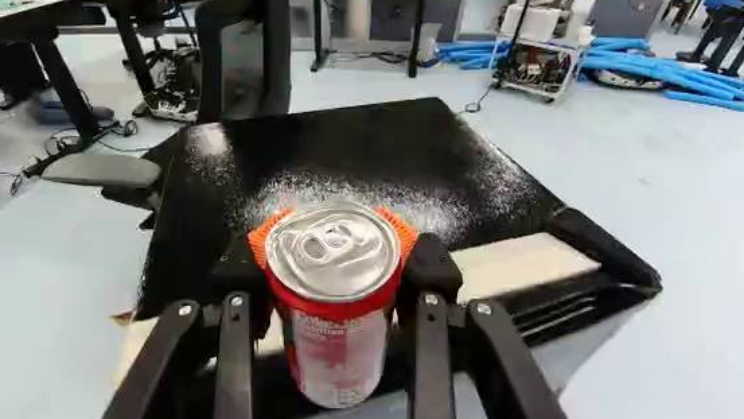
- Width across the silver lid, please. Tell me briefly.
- Looks like 0.057 m.
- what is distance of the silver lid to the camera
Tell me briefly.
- Close to 0.135 m.
